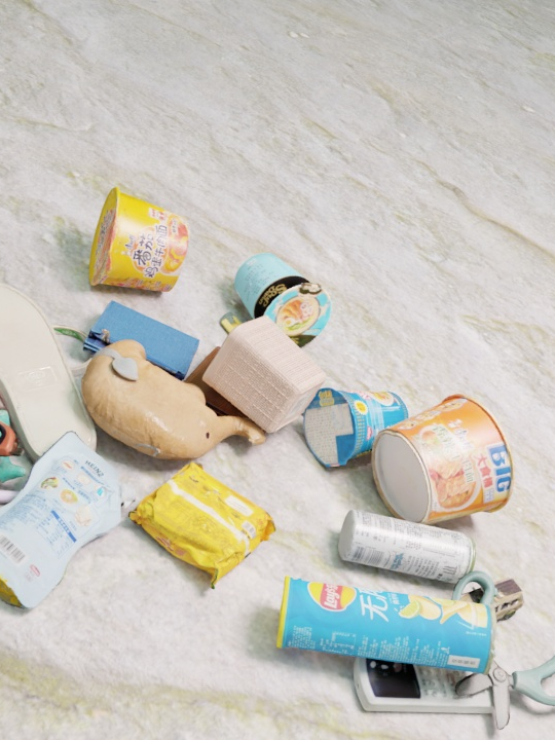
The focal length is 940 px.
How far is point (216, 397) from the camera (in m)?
1.190
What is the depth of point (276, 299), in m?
1.271
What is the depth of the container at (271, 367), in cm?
114.6
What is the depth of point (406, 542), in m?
1.036
